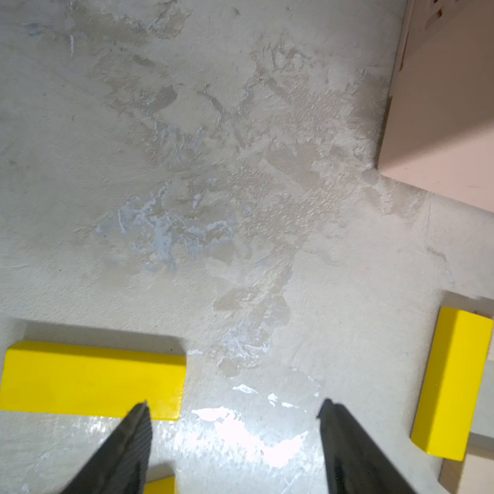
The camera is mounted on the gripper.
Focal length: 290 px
<question>sideways move needed to align with the yellow plank at (57, 377) in mm?</question>
<answer>left: 98</answer>
<question>Going 110 millimeters along the direction the fingers point: short of the yellow plank at (57, 377) still?</question>
<answer>no</answer>
